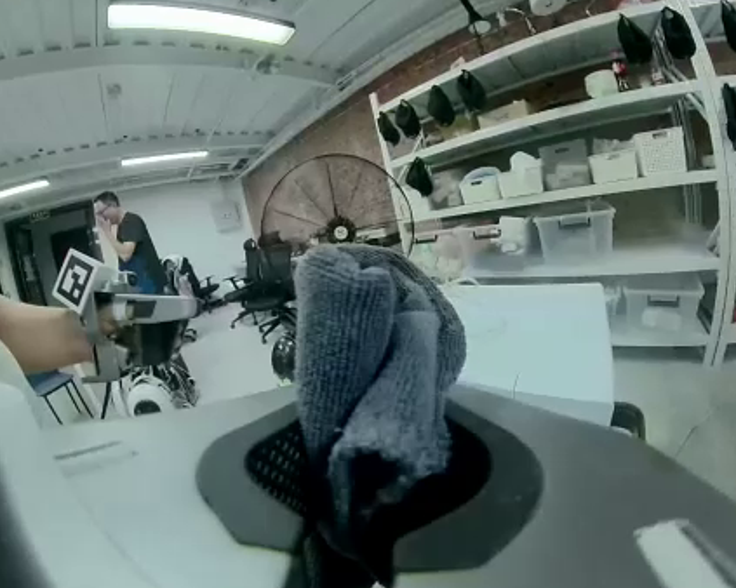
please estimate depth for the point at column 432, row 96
4.1ft

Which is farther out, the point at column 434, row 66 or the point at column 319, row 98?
the point at column 319, row 98

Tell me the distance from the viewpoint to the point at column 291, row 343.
6.1ft

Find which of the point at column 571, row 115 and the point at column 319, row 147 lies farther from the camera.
the point at column 319, row 147

